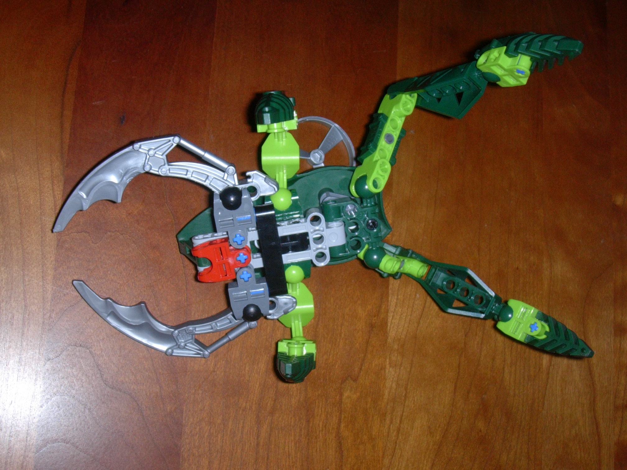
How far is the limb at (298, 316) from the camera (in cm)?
40.2
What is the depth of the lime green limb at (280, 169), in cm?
39.1
